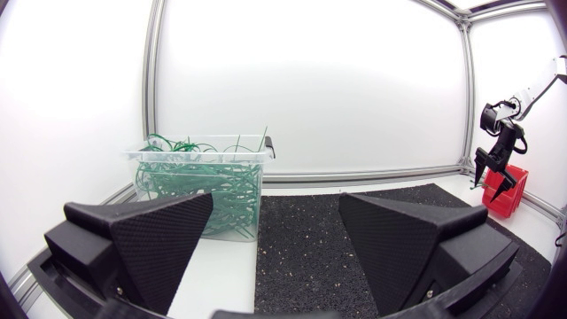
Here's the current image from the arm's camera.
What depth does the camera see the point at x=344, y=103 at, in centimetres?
61.2 centimetres

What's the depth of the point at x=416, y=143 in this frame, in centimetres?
65.1 centimetres

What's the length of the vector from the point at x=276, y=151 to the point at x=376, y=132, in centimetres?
35.1 centimetres

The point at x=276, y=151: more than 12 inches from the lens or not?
Yep

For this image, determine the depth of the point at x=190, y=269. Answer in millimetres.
249 millimetres

